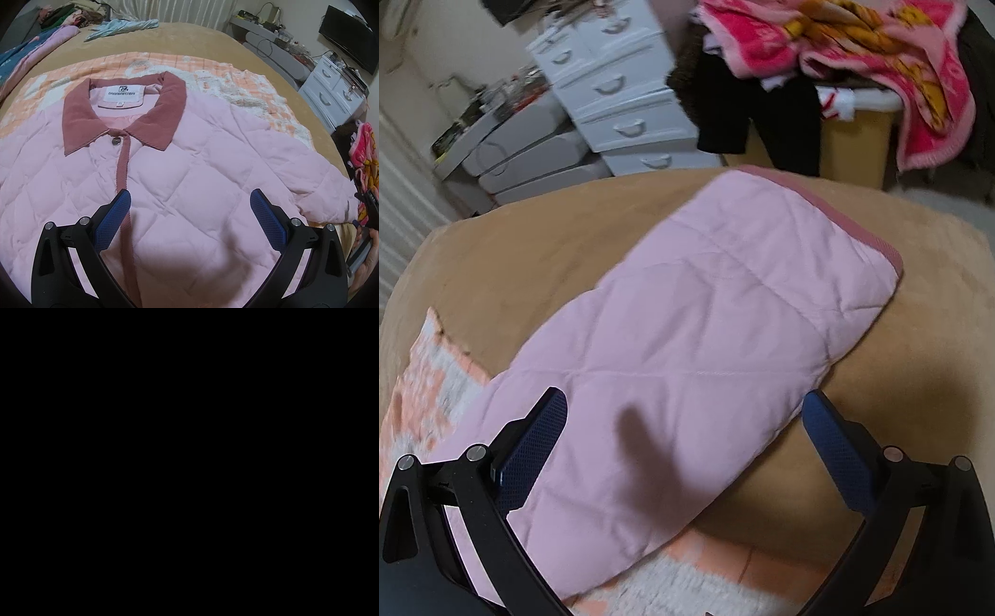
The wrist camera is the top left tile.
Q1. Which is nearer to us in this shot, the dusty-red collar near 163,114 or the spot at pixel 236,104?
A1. the dusty-red collar near 163,114

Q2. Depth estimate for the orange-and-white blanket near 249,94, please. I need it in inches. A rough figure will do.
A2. 14in

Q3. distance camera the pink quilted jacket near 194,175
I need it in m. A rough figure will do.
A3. 0.17m

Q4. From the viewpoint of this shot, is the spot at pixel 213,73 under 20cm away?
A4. no

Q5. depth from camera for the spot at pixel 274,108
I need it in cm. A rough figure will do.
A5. 35cm

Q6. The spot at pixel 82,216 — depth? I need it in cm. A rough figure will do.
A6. 12cm

